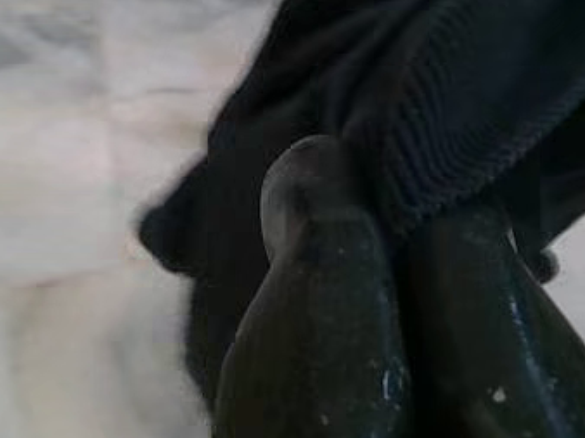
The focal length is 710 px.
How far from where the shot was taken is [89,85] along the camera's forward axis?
0.856 m

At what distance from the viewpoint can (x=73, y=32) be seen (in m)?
0.875

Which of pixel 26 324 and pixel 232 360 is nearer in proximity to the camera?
pixel 232 360

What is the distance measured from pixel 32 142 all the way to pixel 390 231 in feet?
2.695

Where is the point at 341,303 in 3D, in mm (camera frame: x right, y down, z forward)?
(4, 7, 61)

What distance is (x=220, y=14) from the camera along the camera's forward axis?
35.75 inches

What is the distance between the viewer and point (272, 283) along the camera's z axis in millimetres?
67

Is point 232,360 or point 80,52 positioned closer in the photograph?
point 232,360

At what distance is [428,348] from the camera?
62 mm

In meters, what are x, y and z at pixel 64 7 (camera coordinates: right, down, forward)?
(-0.290, -0.270, 0.884)

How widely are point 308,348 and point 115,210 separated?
0.780m

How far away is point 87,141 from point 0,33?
183 mm

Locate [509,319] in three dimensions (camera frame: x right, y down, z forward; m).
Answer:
(0.019, 0.009, 0.060)

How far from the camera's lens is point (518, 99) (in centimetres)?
8.1

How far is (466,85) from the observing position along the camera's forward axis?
0.080 meters

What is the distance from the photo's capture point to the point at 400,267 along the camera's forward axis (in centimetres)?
7.0

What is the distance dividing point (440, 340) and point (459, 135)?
25 millimetres

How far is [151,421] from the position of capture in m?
0.739

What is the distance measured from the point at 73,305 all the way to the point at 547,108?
2.438 feet

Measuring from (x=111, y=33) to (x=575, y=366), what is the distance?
0.893 meters
